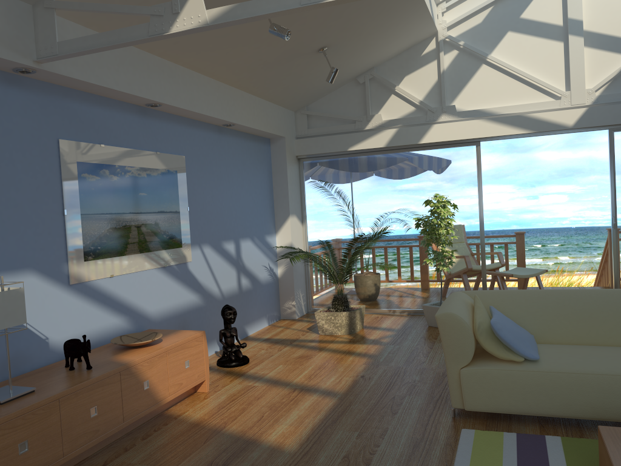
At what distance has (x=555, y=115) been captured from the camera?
567 cm

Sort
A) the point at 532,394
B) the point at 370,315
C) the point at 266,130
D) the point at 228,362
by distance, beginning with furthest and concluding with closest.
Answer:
the point at 370,315 > the point at 266,130 > the point at 228,362 > the point at 532,394

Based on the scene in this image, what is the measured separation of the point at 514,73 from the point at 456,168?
118 centimetres

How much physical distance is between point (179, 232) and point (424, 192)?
3.02 meters

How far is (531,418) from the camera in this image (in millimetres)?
3176

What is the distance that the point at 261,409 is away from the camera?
3.57m

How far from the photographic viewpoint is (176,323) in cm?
457

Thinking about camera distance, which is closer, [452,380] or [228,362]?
[452,380]

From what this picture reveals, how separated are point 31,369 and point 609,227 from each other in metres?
11.5

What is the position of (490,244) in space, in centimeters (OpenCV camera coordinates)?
(267, 17, 795)

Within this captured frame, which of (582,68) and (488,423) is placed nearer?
(488,423)

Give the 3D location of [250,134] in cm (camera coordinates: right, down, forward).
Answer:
(-67, -110, 602)

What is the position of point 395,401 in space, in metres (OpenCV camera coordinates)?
(0.57, 1.12, 3.58)

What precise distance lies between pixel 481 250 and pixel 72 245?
4366 mm

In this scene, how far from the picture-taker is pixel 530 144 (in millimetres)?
11912

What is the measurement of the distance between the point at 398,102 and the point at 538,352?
3.89 metres

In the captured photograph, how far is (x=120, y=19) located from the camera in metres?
3.50

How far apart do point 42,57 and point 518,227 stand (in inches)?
432

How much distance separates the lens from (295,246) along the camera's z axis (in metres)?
6.60

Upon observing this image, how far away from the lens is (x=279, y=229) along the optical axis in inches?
257

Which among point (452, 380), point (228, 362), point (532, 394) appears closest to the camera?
point (532, 394)

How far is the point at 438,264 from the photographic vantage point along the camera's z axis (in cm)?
570

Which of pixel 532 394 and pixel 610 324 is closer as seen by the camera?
pixel 532 394
